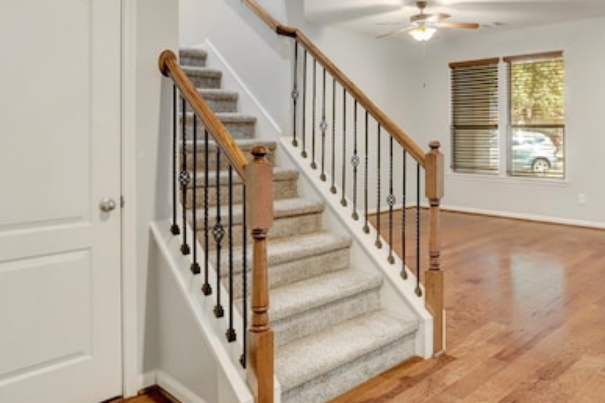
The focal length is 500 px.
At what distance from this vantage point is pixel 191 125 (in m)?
2.99

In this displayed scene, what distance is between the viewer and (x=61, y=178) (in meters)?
2.28

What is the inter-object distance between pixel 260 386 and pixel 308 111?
9.98 ft

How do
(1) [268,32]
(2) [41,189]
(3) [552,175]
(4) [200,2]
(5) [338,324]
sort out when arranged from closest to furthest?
(2) [41,189], (5) [338,324], (1) [268,32], (4) [200,2], (3) [552,175]

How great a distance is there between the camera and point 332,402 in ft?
7.68

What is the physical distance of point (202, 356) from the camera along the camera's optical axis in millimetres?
2228

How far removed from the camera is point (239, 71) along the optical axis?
13.2 feet

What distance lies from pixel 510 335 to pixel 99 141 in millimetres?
2445

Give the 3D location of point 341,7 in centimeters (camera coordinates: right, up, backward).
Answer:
(44, 218, -538)

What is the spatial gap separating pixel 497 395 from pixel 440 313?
1.73 feet

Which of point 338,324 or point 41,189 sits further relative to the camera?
point 338,324

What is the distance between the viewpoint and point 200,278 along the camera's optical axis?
237cm

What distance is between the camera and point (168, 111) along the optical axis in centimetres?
256

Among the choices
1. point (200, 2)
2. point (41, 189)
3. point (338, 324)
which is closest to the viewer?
point (41, 189)

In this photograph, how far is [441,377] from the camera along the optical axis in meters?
2.48

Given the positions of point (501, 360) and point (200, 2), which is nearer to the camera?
point (501, 360)

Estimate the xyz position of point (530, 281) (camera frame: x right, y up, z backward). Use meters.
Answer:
(1.82, -0.64, -3.81)

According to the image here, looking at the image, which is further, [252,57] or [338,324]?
[252,57]

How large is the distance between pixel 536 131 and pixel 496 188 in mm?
950

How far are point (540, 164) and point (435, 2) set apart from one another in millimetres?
2647

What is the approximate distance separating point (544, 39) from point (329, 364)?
17.6 feet

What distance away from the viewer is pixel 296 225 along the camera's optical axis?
10.00 feet

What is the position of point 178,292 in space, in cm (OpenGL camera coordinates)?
(-53, -39, -235)
